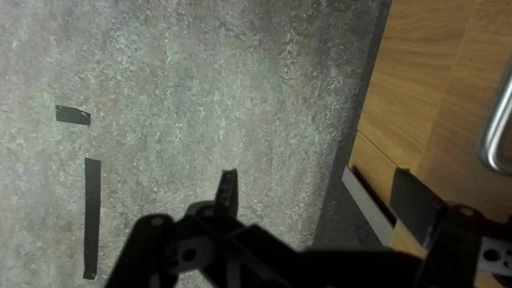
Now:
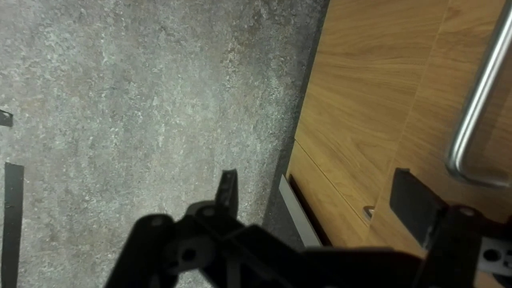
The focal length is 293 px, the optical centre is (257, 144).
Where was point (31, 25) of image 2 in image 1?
[103, 30]
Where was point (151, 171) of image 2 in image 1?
[212, 163]
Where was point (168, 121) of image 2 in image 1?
[228, 115]
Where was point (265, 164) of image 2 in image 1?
[323, 155]
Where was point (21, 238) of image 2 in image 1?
[99, 225]
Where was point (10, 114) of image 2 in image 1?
[88, 114]
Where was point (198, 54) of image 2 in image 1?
[257, 47]
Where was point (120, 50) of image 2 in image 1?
[183, 48]
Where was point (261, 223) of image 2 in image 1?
[317, 214]
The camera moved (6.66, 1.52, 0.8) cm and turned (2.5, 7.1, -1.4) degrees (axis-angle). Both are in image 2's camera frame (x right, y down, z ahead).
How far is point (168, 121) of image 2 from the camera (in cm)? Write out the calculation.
Same point in image 1: (228, 115)
Lens distortion: small
With the camera's turn undone = (228, 115) rotated by (-2.5, -7.1, 1.4) degrees = (191, 126)
Parallax in x = 191 − 168 = 23 px
Pixels from centre = 191 − 257 = -66 px
Depth = (focal length × move right − pixels from centre × move ahead) / parallax = (293 × 6.66 − (-66) × 0.8) / 23 = (1951.38 − (-52.8)) / 23 = 2004.18 / 23 = 87.1 cm
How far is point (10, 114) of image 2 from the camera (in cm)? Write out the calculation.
Same point in image 1: (88, 114)
Lens distortion: small
With the camera's turn undone = (88, 114) rotated by (-2.5, -7.1, 1.4) degrees = (37, 120)
Parallax in x = 37 − 10 = 27 px
Pixels from centre = 37 − 257 = -220 px
Depth = (focal length × move right − pixels from centre × move ahead) / parallax = (293 × 6.66 − (-220) × 0.8) / 27 = (1951.38 − (-176)) / 27 = 2127.38 / 27 = 78.8 cm
